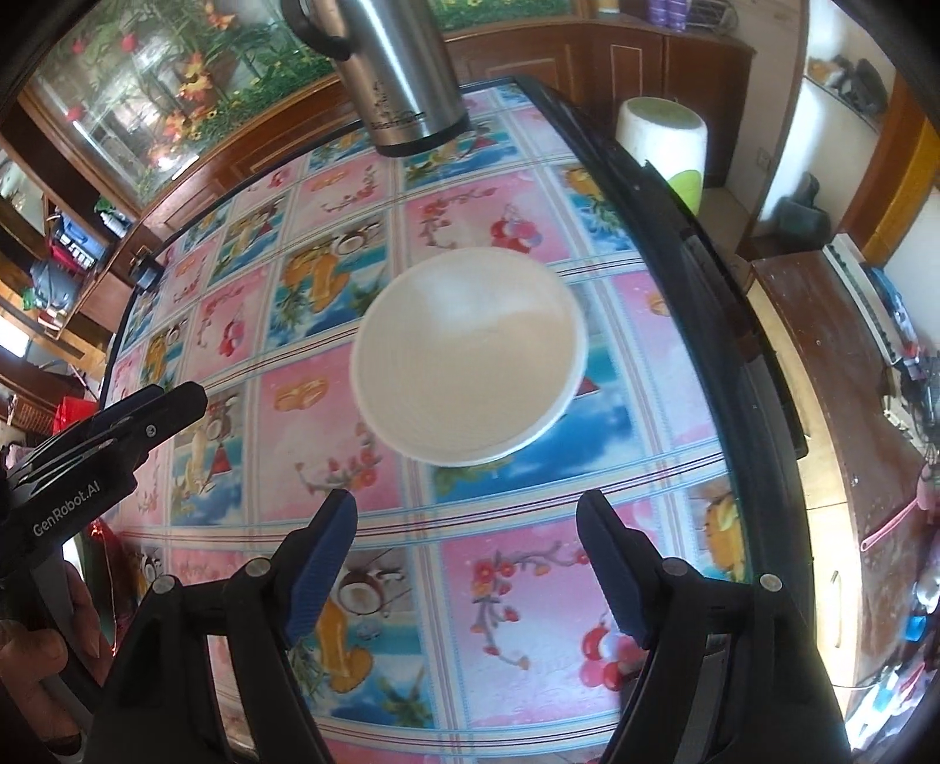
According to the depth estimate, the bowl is 23.1 cm from the camera.
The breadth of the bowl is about 12.7 cm.
